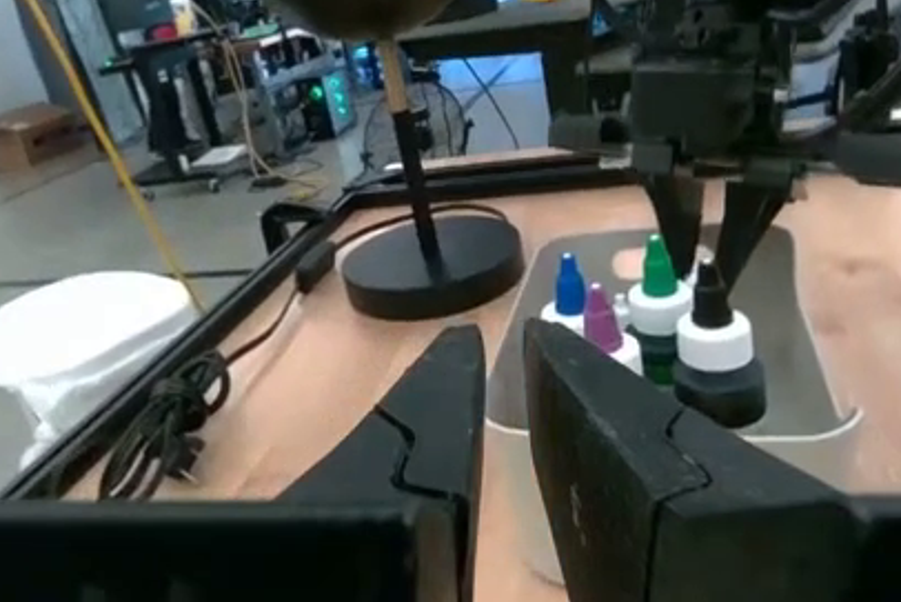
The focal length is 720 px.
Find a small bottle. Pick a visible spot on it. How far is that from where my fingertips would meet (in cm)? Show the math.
Where the fingertips would meet: pixel (496, 339), depth ≈ 11.0 cm
Small bottle: pixel (717, 365), depth ≈ 27.4 cm
Forward = object depth - fingertip depth = 27.4 - 11.0 = 16.4 cm
Right of the fingertips ≈ 10.0 cm
Down from the fingertips ≈ 3.9 cm
Distance = sqrt(forward^2 + right^2 + down^2) = sqrt(16.4^2 + 10.0^2 + 3.9^2) = 19.6 cm
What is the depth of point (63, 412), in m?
1.144
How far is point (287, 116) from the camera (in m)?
4.409
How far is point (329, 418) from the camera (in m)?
0.446
